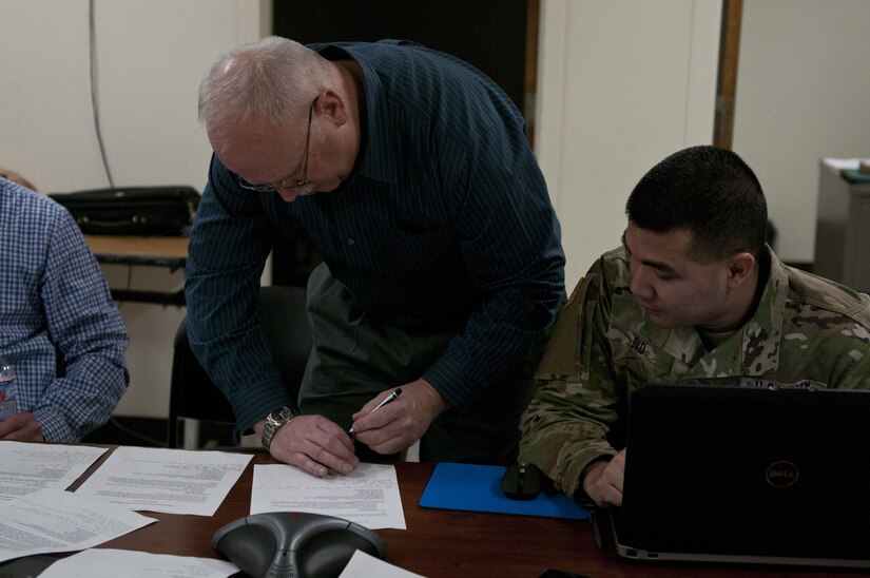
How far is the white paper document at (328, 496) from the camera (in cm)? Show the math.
Edge pixels: (251, 487), (401, 498)
Real size ≈ 22.1 cm
Apparent size = √((401 - 251)² + (498 - 487)²) = 150 px
Focal length ≈ 880 px
Distance = focal length · real size / apparent size = 880 · 22.1 / 150 = 129.7 cm
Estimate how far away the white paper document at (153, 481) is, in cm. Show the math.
Edge pixels: (76, 491), (252, 456)
Real size ≈ 27.4 cm
Apparent size = √((252 - 76)² + (491 - 456)²) = 179 px
Distance = focal length · real size / apparent size = 880 · 27.4 / 179 = 134.7 cm
